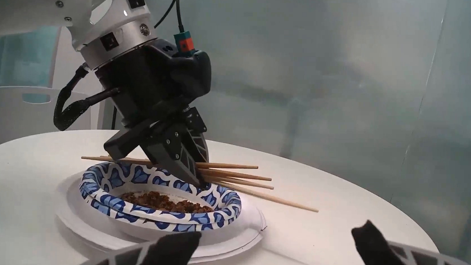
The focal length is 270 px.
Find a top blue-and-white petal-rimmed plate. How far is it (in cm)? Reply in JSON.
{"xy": [106, 180], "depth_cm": 31.1}
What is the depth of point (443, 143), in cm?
90.1
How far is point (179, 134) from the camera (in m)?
0.290
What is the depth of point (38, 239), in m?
0.240
